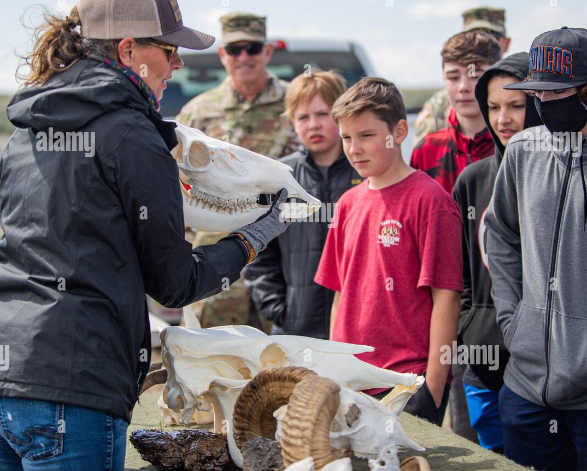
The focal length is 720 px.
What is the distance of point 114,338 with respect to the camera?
208 centimetres

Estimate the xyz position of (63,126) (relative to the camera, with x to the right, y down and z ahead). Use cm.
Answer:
(-65, -31, 203)

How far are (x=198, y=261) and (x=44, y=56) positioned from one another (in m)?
0.79

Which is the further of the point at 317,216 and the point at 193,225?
the point at 317,216

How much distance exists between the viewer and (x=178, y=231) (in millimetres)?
2168

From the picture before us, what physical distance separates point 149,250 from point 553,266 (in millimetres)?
1638

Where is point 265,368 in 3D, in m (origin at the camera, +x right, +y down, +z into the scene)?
(-0.11, 0.50, 2.69)

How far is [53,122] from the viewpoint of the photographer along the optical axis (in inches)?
80.2

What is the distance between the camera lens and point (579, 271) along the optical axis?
2778mm

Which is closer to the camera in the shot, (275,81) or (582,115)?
(582,115)

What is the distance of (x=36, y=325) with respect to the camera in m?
2.00

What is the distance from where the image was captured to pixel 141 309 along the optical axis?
85.5 inches

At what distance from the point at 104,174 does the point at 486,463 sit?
1.62 m

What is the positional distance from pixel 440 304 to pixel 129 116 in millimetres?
1741

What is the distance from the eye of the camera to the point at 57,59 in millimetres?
2209

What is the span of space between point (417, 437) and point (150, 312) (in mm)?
4456

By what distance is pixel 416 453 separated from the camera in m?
2.65

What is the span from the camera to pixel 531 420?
9.55 feet

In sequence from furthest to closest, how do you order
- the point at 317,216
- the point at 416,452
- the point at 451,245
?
the point at 317,216, the point at 451,245, the point at 416,452

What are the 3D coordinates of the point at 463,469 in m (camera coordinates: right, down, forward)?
(0.58, 0.80, 2.43)

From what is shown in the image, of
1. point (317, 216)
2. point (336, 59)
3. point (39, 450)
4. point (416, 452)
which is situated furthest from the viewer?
point (336, 59)

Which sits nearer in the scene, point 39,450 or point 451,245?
point 39,450

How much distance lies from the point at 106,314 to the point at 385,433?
0.98 meters
